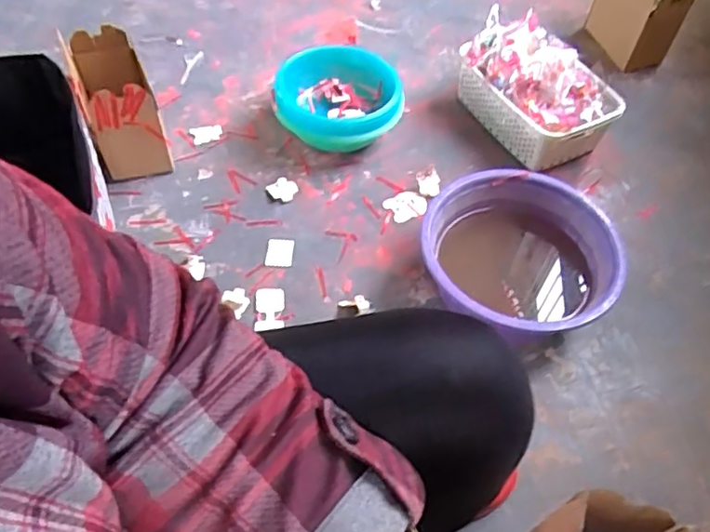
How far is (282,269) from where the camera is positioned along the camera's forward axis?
3.134ft

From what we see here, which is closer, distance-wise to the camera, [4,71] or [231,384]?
[231,384]

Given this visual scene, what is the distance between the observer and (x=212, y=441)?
0.877 feet

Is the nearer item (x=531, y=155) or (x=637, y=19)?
(x=531, y=155)

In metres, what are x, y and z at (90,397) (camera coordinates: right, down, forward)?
(-0.102, 0.051, 0.227)

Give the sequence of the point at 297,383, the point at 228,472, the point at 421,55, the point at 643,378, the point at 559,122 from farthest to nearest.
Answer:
1. the point at 421,55
2. the point at 559,122
3. the point at 643,378
4. the point at 297,383
5. the point at 228,472

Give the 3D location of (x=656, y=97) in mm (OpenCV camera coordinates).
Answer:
(637, -357, 1250)

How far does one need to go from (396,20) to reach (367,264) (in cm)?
68.9

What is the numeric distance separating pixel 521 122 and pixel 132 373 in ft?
3.079

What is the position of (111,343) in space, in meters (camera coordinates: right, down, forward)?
(-0.097, 0.031, 0.235)

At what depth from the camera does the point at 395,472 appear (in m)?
0.281

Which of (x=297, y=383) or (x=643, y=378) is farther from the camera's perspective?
(x=643, y=378)

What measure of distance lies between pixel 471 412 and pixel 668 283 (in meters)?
0.777

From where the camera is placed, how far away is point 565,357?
0.873m

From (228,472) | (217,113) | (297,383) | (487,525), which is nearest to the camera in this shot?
(228,472)

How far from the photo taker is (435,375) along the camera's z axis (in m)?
0.335

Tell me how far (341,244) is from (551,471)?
0.466 meters

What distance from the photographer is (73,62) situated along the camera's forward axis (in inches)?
43.74

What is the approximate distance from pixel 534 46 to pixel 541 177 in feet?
1.020

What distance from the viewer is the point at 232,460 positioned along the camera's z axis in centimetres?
26.4

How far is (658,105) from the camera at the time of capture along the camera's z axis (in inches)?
48.55

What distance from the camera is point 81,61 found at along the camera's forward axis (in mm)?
1099

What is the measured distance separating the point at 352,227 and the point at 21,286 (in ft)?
2.720
